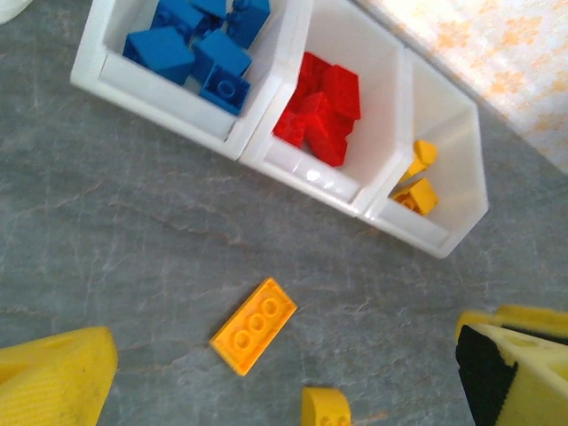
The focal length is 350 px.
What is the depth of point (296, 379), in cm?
26.4
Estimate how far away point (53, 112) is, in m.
0.233
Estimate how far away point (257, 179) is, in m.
0.304
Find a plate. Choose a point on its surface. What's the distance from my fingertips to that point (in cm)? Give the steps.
Where the fingertips would meet: pixel (284, 343), depth ≈ 9.4 cm
Plate: pixel (253, 324), depth ≈ 25.0 cm
Forward = object depth - fingertip depth = 25.0 - 9.4 = 15.6 cm
Right of the fingertips ≈ -2.0 cm
Down from the fingertips ≈ 4.4 cm
Total distance = sqrt(forward^2 + right^2 + down^2) = sqrt(15.6^2 + (-2.0)^2 + 4.4^2) = 16.3 cm
